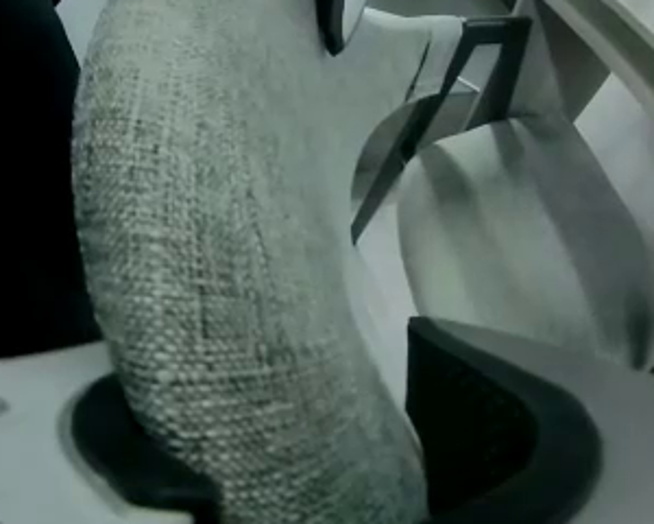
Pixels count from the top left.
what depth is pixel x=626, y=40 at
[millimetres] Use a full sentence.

Pixel x=626, y=40 lies at roughly 215 mm from the camera.

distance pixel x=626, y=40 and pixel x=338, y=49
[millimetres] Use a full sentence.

Going straight from pixel x=626, y=40 to pixel x=338, y=49 covers 332 mm.

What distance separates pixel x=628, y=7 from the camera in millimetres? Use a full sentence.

The distance between the camera and pixel x=628, y=7 comes out to 178 mm.

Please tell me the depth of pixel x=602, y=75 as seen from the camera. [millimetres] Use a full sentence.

Pixel x=602, y=75 lies at roughly 513 mm from the camera.

